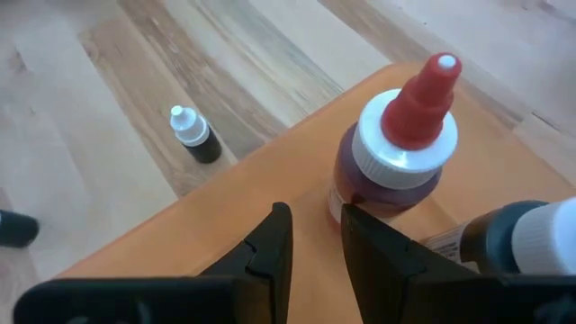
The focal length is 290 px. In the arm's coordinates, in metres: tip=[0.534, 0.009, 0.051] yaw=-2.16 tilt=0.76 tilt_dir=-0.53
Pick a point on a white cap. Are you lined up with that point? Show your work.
White cap: pixel (526, 238)
Going straight down, the gripper lands at: (314, 240)
Error right in the picture ~ 0.054 m
Error up in the picture ~ -0.014 m
Picture right, in the arm's axes = (cos(yaw), sin(yaw)) = (cos(-2.16), sin(-2.16)) = (-0.556, -0.831)
Picture up, in the arm's axes = (-sin(yaw), cos(yaw)) = (0.831, -0.556)
Move = error right * picture right + error up * picture up = 0.054 * (-0.556, -0.831) + (-0.014) * (0.831, -0.556) = (-0.042, -0.037) m
Target = tip + move = (0.534, 0.009) + (-0.042, -0.037) = (0.492, -0.028) m
Distance to move = sqrt((-0.042)**2 + (-0.037)**2) = 0.056 m
Lined up (within 0.02 m)? 0.056 >= 0.02, so no
